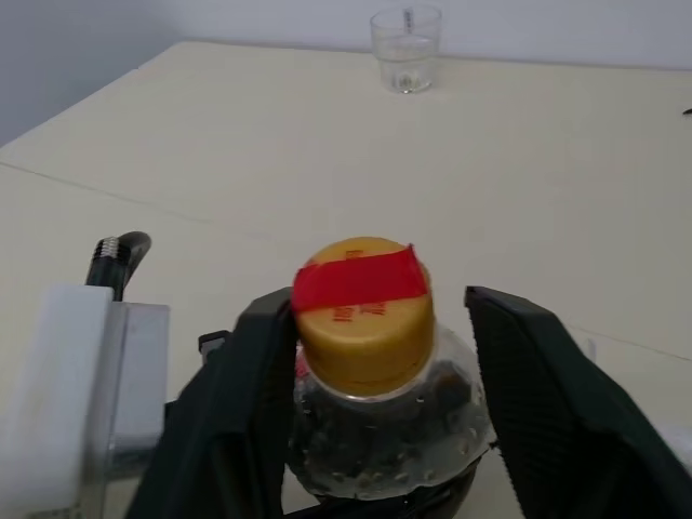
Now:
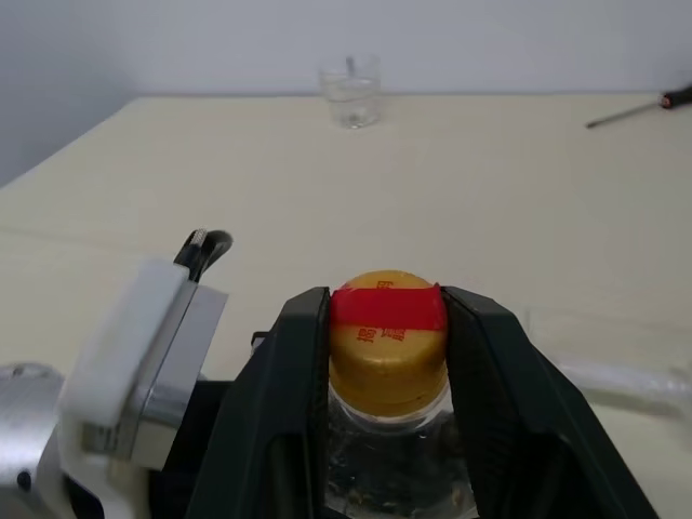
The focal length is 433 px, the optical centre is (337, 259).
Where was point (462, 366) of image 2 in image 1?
on the gripper
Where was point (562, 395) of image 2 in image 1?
on the gripper
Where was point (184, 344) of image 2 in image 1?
moved
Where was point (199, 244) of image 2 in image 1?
moved
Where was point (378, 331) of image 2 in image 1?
moved
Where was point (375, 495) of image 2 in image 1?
moved
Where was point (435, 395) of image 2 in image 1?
on the gripper
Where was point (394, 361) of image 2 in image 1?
moved
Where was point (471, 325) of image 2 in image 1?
on the gripper
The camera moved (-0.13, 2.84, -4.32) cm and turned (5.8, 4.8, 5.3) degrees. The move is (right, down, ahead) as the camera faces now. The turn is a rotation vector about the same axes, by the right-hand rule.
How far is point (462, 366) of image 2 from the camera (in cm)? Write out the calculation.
Same point in image 1: it moves with the camera, so can't triangulate
Estimated depth ~ 8.4 cm
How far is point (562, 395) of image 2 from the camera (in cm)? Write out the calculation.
Same point in image 1: it moves with the camera, so can't triangulate
Estimated depth ~ 6.3 cm
